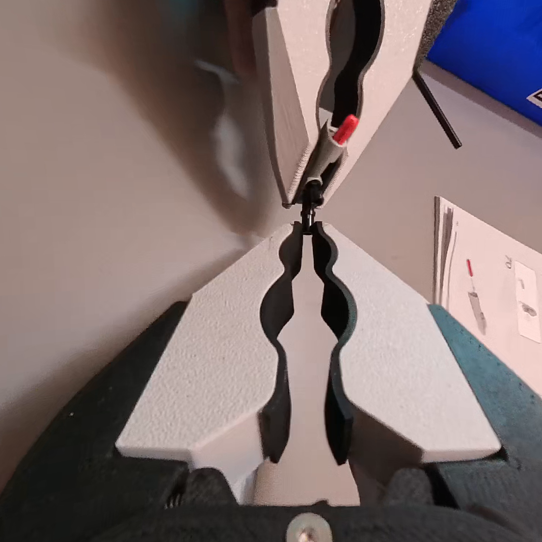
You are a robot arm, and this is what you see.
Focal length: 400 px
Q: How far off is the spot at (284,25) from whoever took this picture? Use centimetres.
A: 12.4 cm
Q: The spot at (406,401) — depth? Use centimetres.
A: 7.0 cm
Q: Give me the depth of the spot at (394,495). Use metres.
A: 0.056 m
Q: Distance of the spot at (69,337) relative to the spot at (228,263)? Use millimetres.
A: 63 mm
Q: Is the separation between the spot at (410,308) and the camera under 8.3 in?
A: Yes
